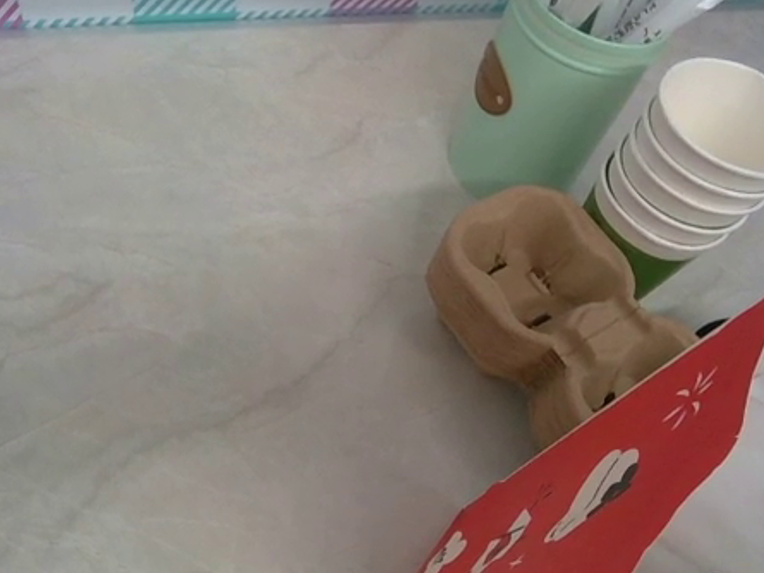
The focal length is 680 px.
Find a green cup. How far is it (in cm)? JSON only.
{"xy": [551, 86], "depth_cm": 43.0}
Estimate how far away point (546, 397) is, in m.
0.385
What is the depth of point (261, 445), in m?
0.408
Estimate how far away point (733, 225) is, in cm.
38.6
